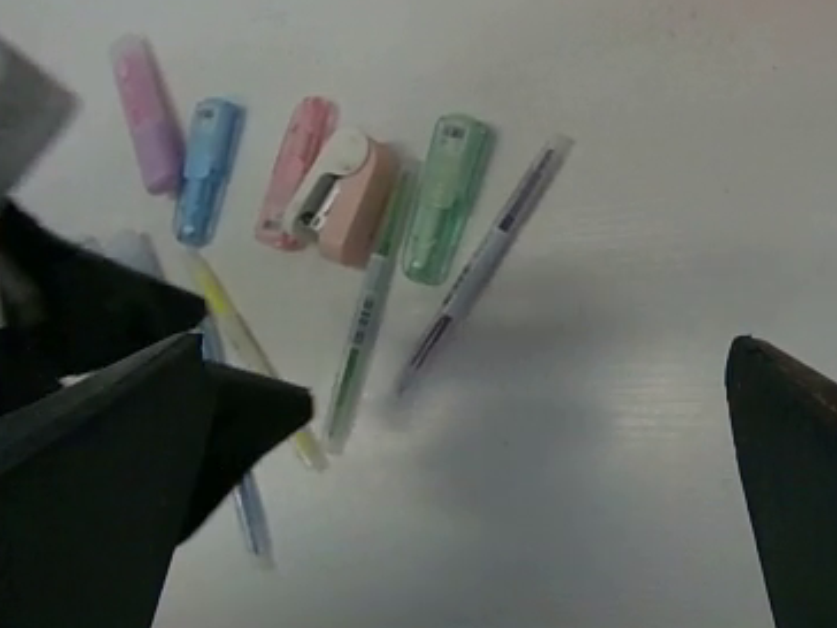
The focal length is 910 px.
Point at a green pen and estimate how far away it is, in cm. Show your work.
Pixel: (380, 265)
Endpoints: (331, 451), (406, 168)
Size in pixels = √((406 − 331)² + (451 − 168)²) = 293 px
True size ≈ 14.6 cm
Distance from the camera = focal length × true size / size in pixels = 910 × 14.6 / 293 = 45.3 cm
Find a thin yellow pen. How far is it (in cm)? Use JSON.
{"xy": [237, 323], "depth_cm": 48.6}
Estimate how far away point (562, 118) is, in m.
0.44
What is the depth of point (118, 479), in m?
0.12
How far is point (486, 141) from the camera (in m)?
0.45
